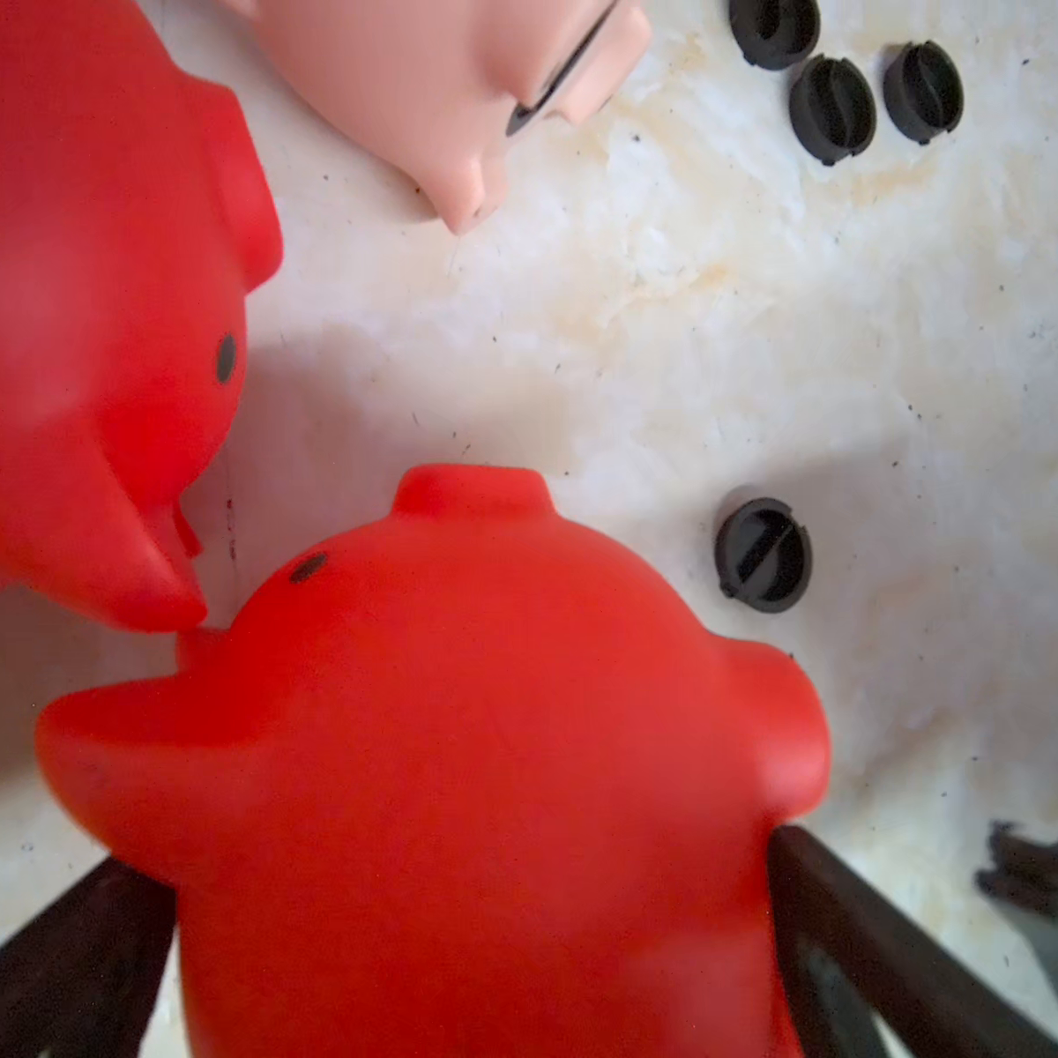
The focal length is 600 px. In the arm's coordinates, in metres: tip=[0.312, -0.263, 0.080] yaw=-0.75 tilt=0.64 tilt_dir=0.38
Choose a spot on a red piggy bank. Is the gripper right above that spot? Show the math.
Red piggy bank: at (453, 787)
Spot straight below the gripper: (464, 860)
Offset right in the picture ≈ -0.009 m
Offset up in the picture ≈ 0.018 m
Picture right, in the arm's axes = (cos(yaw), sin(yaw)) = (cos(-0.75), sin(-0.75)) = (0.732, -0.682)
Picture up, in the arm's axes = (-sin(yaw), cos(yaw)) = (0.682, 0.732)
Move = offset right · picture right + offset up · picture up = -0.009 · (0.732, -0.682) + 0.018 · (0.682, 0.732) = (0.006, 0.019) m
Goal = tip + move = (0.312, -0.263) + (0.006, 0.019) = (0.318, -0.244) m
Length of the move = √(0.006² + 0.019²) = 0.01992 m
Lined up (within 0.02 m)? 0.01992 < 0.02, so yes
